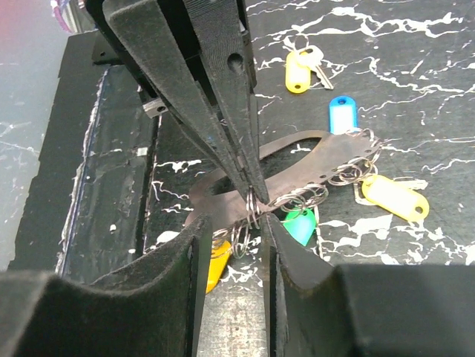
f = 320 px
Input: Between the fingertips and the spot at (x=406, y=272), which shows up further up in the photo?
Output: In the photo, the fingertips appear further up.
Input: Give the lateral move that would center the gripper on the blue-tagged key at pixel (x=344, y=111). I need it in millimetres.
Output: The sideways correction needed to align the end effector with the blue-tagged key at pixel (x=344, y=111) is 86 mm to the right.
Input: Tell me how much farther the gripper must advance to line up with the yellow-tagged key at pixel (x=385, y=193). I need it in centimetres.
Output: The forward distance from the fingertips along the tool axis to the yellow-tagged key at pixel (x=385, y=193) is 6.1 cm.
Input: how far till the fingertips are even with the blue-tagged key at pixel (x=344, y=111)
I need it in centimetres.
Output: The fingertips would draw level with the blue-tagged key at pixel (x=344, y=111) after a forward move of 13.0 cm.
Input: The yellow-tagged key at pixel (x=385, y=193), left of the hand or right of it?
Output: In the photo, the yellow-tagged key at pixel (x=385, y=193) is found to the right of the gripper.
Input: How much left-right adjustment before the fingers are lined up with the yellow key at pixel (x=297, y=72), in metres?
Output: Relative to the jaws, the side-to-side position of the yellow key at pixel (x=297, y=72) is 0.053 m to the right.
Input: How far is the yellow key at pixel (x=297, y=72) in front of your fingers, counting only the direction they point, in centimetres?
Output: Counting only the direction the gripper points, the yellow key at pixel (x=297, y=72) is ahead of the jaw tips by 18.4 cm.
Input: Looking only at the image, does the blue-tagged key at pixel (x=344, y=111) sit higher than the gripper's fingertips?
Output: Yes.
